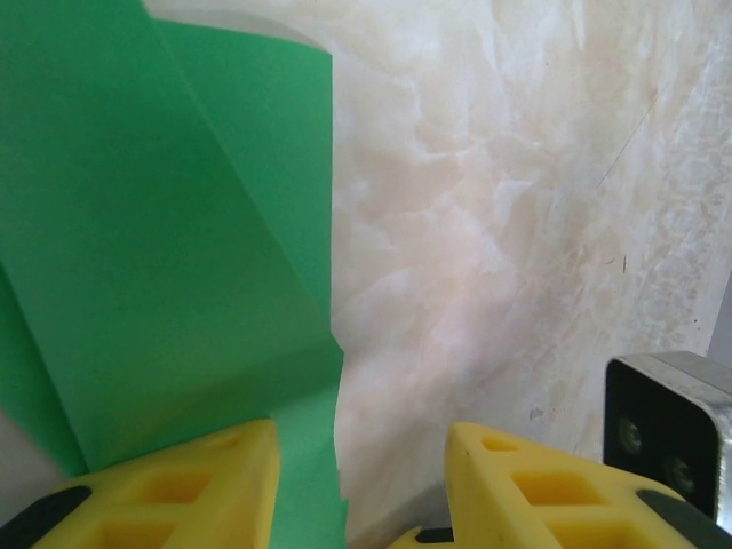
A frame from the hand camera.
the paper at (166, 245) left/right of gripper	left
